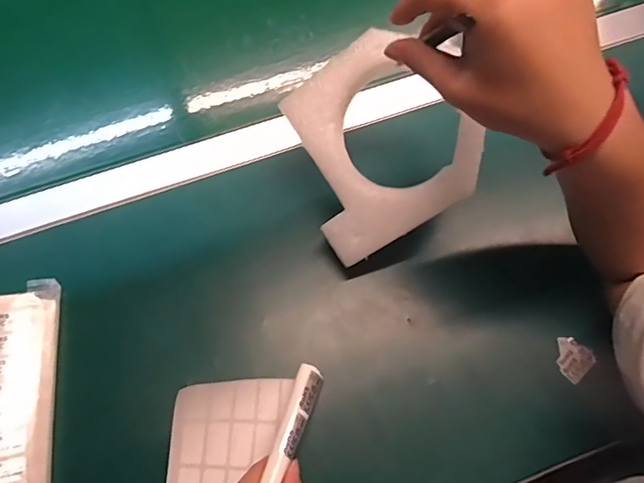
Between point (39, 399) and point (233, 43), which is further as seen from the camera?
point (233, 43)

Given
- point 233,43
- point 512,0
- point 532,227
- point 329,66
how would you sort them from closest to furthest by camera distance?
point 512,0
point 329,66
point 532,227
point 233,43

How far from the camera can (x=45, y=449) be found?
35.7 centimetres

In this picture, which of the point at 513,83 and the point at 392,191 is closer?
the point at 513,83

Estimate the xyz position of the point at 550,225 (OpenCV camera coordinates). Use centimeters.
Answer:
(21.2, -1.4, 41.5)

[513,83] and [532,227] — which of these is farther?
[532,227]

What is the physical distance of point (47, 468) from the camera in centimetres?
35.3

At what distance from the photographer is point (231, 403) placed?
36.5 centimetres

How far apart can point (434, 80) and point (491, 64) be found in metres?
0.04

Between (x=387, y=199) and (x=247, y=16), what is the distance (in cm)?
106.3

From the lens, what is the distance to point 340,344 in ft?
1.35

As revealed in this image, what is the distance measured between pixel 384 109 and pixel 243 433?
33.2 cm

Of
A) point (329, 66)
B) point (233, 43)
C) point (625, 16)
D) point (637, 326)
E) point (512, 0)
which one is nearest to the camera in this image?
point (512, 0)

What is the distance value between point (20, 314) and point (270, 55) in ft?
3.54

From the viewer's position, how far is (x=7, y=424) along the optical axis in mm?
347

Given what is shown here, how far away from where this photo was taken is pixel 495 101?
9.25 inches

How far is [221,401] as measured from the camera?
1.187 ft

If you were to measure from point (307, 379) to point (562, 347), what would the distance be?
0.22 meters

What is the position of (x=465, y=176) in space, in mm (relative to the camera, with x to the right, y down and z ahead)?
(114, -52, 356)

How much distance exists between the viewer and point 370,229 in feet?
1.22

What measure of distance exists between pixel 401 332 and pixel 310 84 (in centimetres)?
22.3

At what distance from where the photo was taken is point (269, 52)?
1271 millimetres

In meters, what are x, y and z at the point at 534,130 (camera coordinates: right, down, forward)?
(0.113, -0.059, 0.238)
